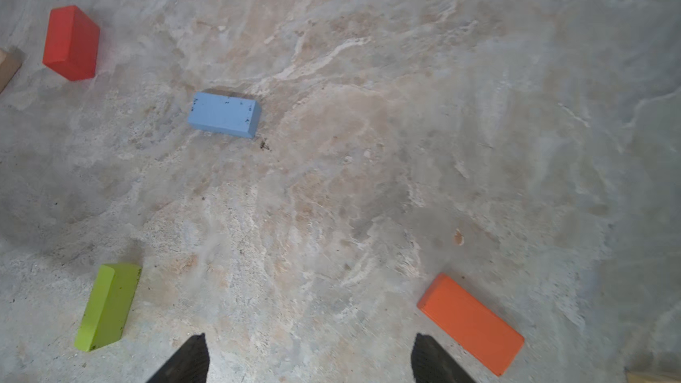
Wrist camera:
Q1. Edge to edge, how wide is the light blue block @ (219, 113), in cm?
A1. 3.1

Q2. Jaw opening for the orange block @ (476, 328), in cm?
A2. 2.9

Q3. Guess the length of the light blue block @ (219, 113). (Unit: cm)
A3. 6.3

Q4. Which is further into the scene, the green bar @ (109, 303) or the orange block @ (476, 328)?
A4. green bar

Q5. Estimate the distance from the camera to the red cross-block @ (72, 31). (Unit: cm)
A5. 27.0

